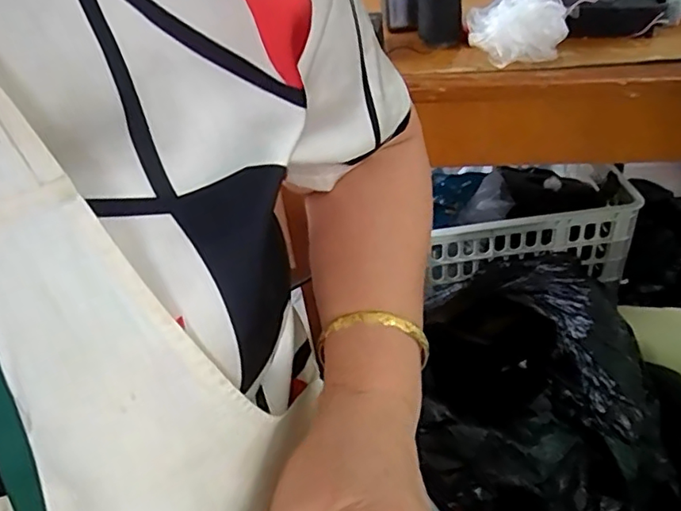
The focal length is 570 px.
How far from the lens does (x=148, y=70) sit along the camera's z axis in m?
0.182

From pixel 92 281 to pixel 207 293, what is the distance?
0.127ft

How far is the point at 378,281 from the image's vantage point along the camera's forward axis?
321 mm

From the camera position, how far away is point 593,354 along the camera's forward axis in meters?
0.611

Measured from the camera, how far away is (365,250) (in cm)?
32.8

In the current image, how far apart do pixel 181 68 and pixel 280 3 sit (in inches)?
1.63

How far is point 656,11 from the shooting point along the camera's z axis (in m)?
0.585

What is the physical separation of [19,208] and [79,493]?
9.7 cm

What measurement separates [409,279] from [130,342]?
17.9 centimetres

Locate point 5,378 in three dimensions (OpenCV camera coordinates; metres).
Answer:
(-0.092, 0.034, 0.168)

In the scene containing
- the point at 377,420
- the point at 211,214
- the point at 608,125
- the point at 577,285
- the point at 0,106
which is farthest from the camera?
the point at 577,285

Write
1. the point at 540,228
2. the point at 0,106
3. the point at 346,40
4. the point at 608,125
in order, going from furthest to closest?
the point at 540,228, the point at 608,125, the point at 346,40, the point at 0,106

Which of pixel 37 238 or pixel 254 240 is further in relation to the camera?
pixel 254 240

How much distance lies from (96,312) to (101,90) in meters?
0.064

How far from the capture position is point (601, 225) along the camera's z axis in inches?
35.80

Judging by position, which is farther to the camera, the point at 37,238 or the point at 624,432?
the point at 624,432

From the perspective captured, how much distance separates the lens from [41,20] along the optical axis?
15.2 centimetres

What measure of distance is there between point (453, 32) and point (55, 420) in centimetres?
57.3

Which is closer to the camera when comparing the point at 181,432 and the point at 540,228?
the point at 181,432

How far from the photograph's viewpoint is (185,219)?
0.198m

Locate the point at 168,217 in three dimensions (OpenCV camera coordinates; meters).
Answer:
(-0.057, -0.013, 0.196)

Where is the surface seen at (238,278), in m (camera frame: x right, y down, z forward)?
(-0.035, 0.008, 0.203)

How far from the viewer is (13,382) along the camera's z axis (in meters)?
0.168
